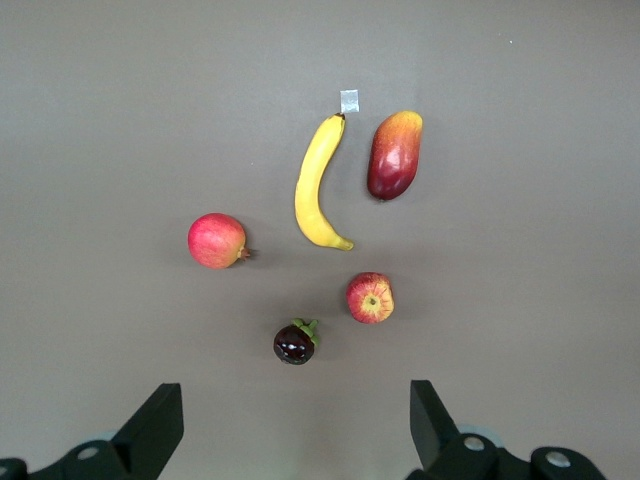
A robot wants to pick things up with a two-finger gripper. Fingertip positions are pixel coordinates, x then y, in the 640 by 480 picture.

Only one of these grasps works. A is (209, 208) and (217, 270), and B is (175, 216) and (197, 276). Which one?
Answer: A

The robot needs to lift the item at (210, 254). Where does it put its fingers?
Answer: [[199, 212], [237, 265]]

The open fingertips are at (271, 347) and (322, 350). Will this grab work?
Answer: Yes

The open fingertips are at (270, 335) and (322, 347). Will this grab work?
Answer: Yes

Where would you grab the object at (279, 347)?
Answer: [[269, 335], [324, 346]]

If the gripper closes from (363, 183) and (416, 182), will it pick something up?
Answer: Yes

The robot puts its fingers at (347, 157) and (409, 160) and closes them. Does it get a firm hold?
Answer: No

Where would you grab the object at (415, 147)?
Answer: [[362, 152], [423, 160]]

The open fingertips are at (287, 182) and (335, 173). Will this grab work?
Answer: Yes

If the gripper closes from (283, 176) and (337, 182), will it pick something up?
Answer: Yes

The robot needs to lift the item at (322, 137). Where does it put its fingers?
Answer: [[289, 189], [328, 186]]

